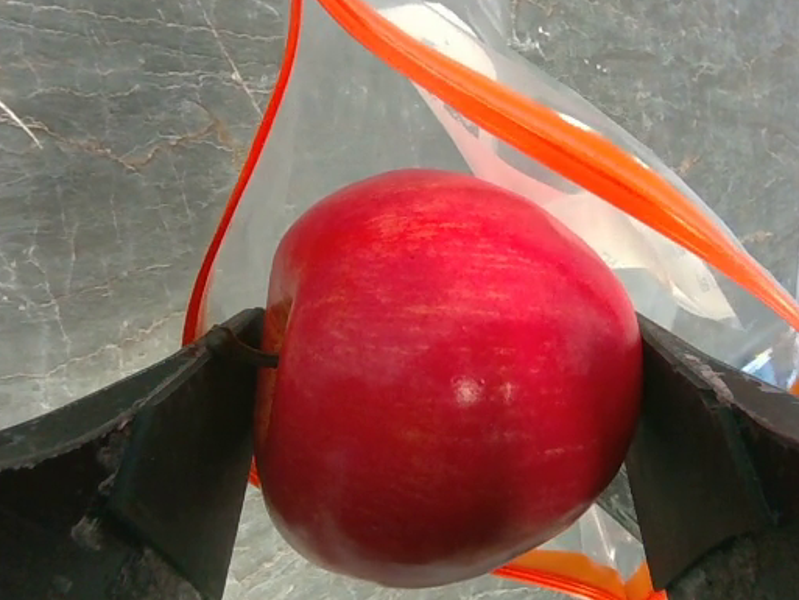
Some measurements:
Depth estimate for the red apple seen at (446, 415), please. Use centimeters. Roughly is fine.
approx. 9 centimeters
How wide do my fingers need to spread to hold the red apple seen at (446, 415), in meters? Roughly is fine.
approx. 0.07 meters
